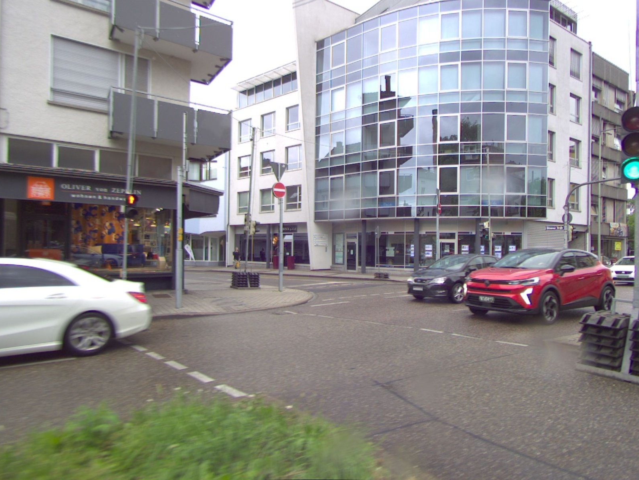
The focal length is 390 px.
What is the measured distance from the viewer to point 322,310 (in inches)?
391

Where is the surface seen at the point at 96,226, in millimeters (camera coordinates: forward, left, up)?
(14191, 8066, 457)

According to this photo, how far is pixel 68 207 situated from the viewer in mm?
11337

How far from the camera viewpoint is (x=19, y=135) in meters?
10.6

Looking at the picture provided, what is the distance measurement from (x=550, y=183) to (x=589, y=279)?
2025 cm

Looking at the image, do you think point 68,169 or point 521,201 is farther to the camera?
point 521,201

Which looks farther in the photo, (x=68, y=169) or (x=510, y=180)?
(x=510, y=180)

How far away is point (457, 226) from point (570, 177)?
10.2 m

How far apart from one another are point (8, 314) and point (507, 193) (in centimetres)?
2651

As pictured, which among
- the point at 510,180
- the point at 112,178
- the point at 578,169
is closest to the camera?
the point at 112,178

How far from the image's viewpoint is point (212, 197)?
12467 millimetres

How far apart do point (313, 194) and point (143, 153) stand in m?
17.4

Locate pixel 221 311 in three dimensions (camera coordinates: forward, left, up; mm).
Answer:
(10307, 2573, -1788)

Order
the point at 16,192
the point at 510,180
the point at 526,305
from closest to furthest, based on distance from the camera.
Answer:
the point at 526,305 → the point at 16,192 → the point at 510,180

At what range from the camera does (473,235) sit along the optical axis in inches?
945

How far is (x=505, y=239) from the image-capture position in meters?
30.7

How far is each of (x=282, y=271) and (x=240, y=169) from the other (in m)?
11.5

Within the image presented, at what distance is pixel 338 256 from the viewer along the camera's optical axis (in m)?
30.2

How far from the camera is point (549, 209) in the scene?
26.4m

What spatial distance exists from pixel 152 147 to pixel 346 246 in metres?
17.9

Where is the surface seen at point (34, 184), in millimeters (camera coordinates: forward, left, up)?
(8998, 6527, 1219)

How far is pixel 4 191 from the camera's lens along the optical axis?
8687 millimetres

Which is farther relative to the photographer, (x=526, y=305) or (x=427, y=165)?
(x=427, y=165)
